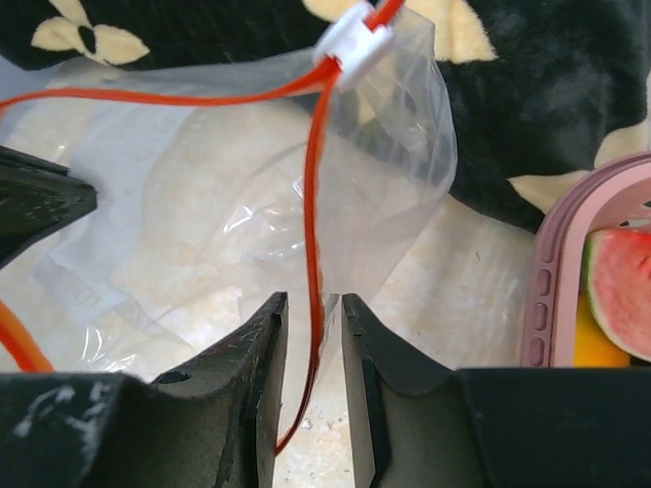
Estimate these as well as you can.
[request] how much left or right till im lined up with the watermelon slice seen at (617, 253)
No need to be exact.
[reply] right by 16 cm
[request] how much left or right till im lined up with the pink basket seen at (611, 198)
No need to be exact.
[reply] right by 13 cm
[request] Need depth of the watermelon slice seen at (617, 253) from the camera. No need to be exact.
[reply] 21 cm
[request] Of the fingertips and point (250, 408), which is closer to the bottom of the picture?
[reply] point (250, 408)
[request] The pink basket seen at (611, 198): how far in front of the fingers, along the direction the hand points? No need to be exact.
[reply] 5 cm
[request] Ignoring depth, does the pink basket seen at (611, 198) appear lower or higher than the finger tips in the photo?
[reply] higher
